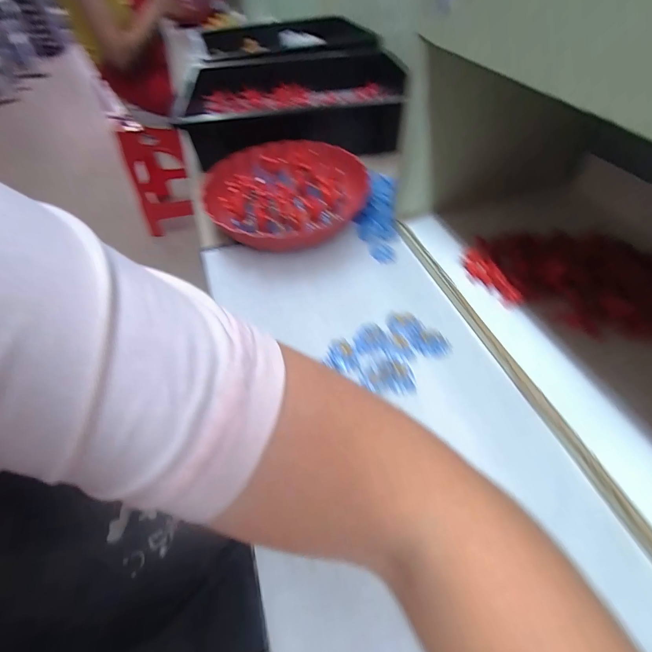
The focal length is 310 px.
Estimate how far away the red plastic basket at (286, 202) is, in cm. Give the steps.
Edge pixels: (203, 195), (368, 195)
Physical size ≈ 26.3 cm
Apparent size = 368 − 203 = 165 px
Distance = focal length × physical size / apparent size = 310 × 26.3 / 165 = 49.4 cm
